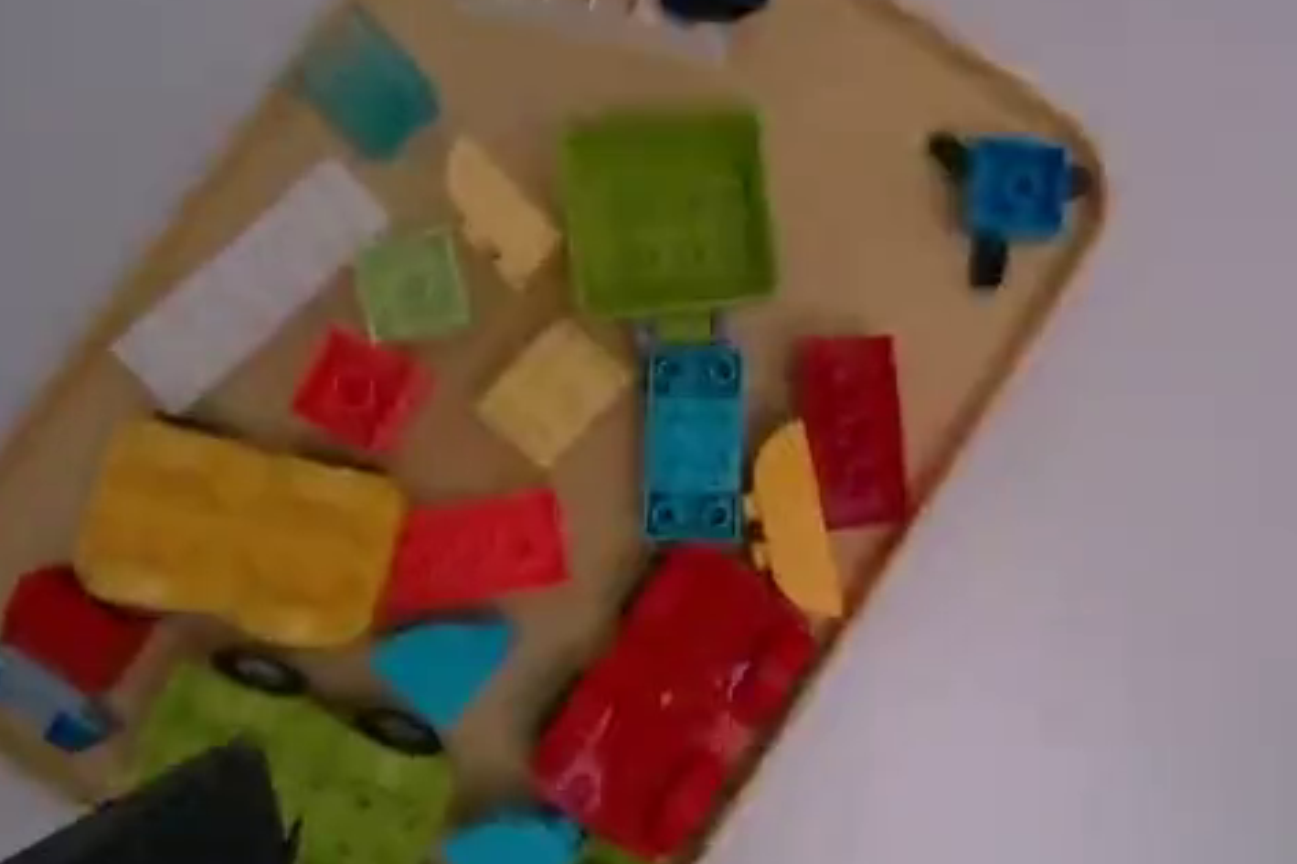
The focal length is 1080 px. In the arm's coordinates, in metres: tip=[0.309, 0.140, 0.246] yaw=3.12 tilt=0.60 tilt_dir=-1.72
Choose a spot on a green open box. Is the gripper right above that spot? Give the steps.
Green open box: at (667, 215)
Where the gripper would land: (736, 618)
Offset right in the picture ~ -0.023 m
Offset up in the picture ~ 0.131 m
Picture right, in the arm's axes = (cos(yaw), sin(yaw)) = (cos(3.12), sin(3.12)) = (-1.000, 0.022)
Picture up, in the arm's axes = (-sin(yaw), cos(yaw)) = (-0.022, -1.000)
Move = offset right * picture right + offset up * picture up = -0.023 * (-1.000, 0.022) + 0.131 * (-0.022, -1.000) = (0.020, -0.132) m
Target = tip + move = (0.309, 0.140) + (0.020, -0.132) = (0.329, 0.008) m
Distance to move = sqrt(0.020**2 + (-0.132)**2) = 0.134 m
Lined up (within 0.02 m)? 0.134 >= 0.02, so no
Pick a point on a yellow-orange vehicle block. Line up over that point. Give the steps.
Yellow-orange vehicle block: at (234, 533)
Where the gripper would land: (736, 618)
Offset right in the picture ~ -0.159 m
Offset up in the picture ~ 0.028 m
Picture right, in the arm's axes = (cos(yaw), sin(yaw)) = (cos(3.12), sin(3.12)) = (-1.000, 0.022)
Picture up, in the arm's axes = (-sin(yaw), cos(yaw)) = (-0.022, -1.000)
Move = offset right * picture right + offset up * picture up = -0.159 * (-1.000, 0.022) + 0.028 * (-0.022, -1.000) = (0.158, -0.031) m
Target = tip + move = (0.309, 0.140) + (0.158, -0.031) = (0.467, 0.109) m
Distance to move = sqrt(0.158**2 + (-0.031)**2) = 0.161 m
Lined up to begin with (within 0.02 m)? 0.161 >= 0.02, so no
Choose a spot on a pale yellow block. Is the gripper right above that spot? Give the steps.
Pale yellow block: at (555, 390)
Where the gripper would land: (736, 618)
Offset right in the picture ~ -0.060 m
Offset up in the picture ~ 0.075 m
Picture right, in the arm's axes = (cos(yaw), sin(yaw)) = (cos(3.12), sin(3.12)) = (-1.000, 0.022)
Picture up, in the arm's axes = (-sin(yaw), cos(yaw)) = (-0.022, -1.000)
Move = offset right * picture right + offset up * picture up = -0.060 * (-1.000, 0.022) + 0.075 * (-0.022, -1.000) = (0.058, -0.076) m
Target = tip + move = (0.309, 0.140) + (0.058, -0.076) = (0.367, 0.064) m
Distance to move = sqrt(0.058**2 + (-0.076)**2) = 0.096 m
Lined up (within 0.02 m)? 0.096 >= 0.02, so no
